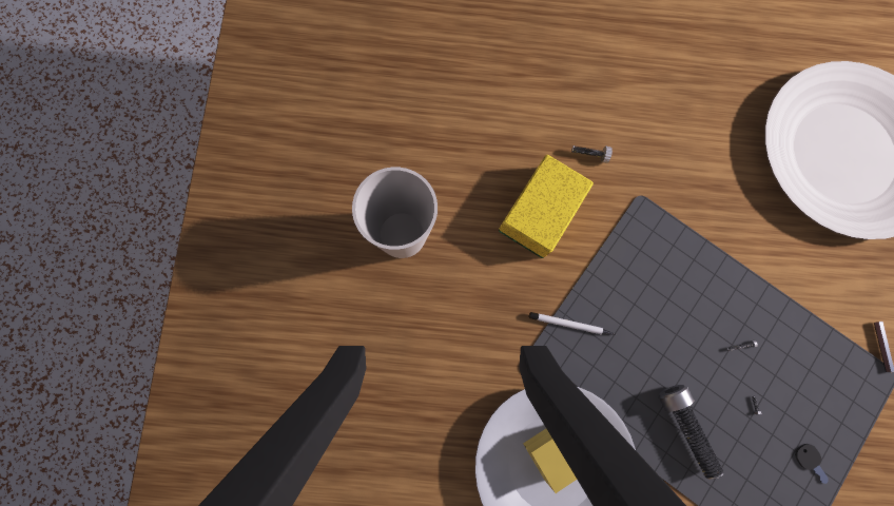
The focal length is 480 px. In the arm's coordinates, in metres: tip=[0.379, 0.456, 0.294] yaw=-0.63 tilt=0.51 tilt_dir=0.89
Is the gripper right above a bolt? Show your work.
Bolt: at (691, 428)
Where the gripper would land: (433, 346)
Error right in the picture ≈ 0.265 m
Error up in the picture ≈ -0.083 m
Picture right, in the arm's axes = (cos(yaw), sin(yaw)) = (cos(-0.63), sin(-0.63)) = (0.808, -0.589)
Picture up, in the arm's axes = (-sin(yaw), cos(yaw)) = (0.589, 0.808)
Move = error right * picture right + error up * picture up = 0.265 * (0.808, -0.589) + (-0.083) * (0.589, 0.808) = (0.165, -0.223) m
Target = tip + move = (0.379, 0.456) + (0.165, -0.223) = (0.544, 0.233) m
Distance to move = sqrt(0.165^2 + (-0.223)^2) = 0.277 m
Lined up (within 0.02 m)? 0.277 >= 0.02, so no
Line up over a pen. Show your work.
Pen: at (569, 324)
Where the gripper would land: (433, 346)
Error right in the picture ≈ 0.148 m
Error up in the picture ≈ 0.024 m
Picture right, in the arm's axes = (cos(yaw), sin(yaw)) = (cos(-0.63), sin(-0.63)) = (0.808, -0.589)
Picture up, in the arm's axes = (-sin(yaw), cos(yaw)) = (0.589, 0.808)
Move = error right * picture right + error up * picture up = 0.148 * (0.808, -0.589) + 0.024 * (0.589, 0.808) = (0.134, -0.068) m
Target = tip + move = (0.379, 0.456) + (0.134, -0.068) = (0.513, 0.388) m
Distance to move = sqrt(0.134^2 + (-0.068)^2) = 0.150 m
Already lined up (within 0.02 m)? 0.150 >= 0.02, so no
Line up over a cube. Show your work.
Cube: at (549, 461)
Where the gripper would land: (433, 346)
Error right in the picture ≈ 0.111 m
Error up in the picture ≈ -0.108 m
Picture right, in the arm's axes = (cos(yaw), sin(yaw)) = (cos(-0.63), sin(-0.63)) = (0.808, -0.589)
Picture up, in the arm's axes = (-sin(yaw), cos(yaw)) = (0.589, 0.808)
Move = error right * picture right + error up * picture up = 0.111 * (0.808, -0.589) + (-0.108) * (0.589, 0.808) = (0.026, -0.153) m
Target = tip + move = (0.379, 0.456) + (0.026, -0.153) = (0.405, 0.303) m
Distance to move = sqrt(0.026^2 + (-0.153)^2) = 0.155 m
Already lined up (within 0.02 m)? 0.155 >= 0.02, so no
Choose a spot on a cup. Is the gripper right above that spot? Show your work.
Cup: at (395, 211)
Where the gripper would land: (433, 346)
Error right in the picture ≈ -0.043 m
Error up in the picture ≈ 0.149 m
Picture right, in the arm's axes = (cos(yaw), sin(yaw)) = (cos(-0.63), sin(-0.63)) = (0.808, -0.589)
Picture up, in the arm's axes = (-sin(yaw), cos(yaw)) = (0.589, 0.808)
Move = error right * picture right + error up * picture up = -0.043 * (0.808, -0.589) + 0.149 * (0.589, 0.808) = (0.053, 0.146) m
Target = tip + move = (0.379, 0.456) + (0.053, 0.146) = (0.432, 0.602) m
Distance to move = sqrt(0.053^2 + 0.146^2) = 0.155 m
Lined up (within 0.02 m)? 0.155 >= 0.02, so no
